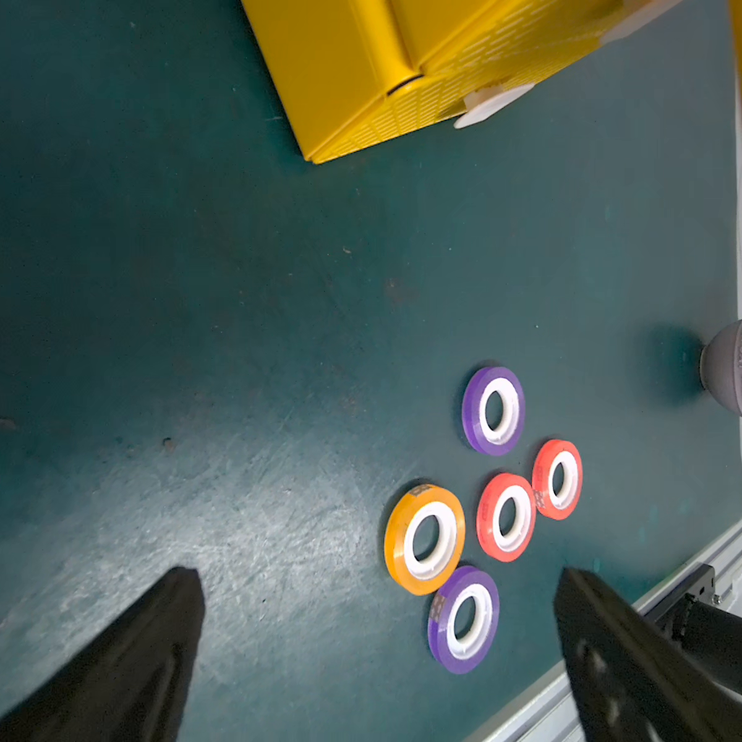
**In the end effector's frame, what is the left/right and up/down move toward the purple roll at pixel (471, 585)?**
The gripper should go 5.2cm right and 13.6cm down.

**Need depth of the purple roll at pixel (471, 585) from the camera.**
24.7cm or so.

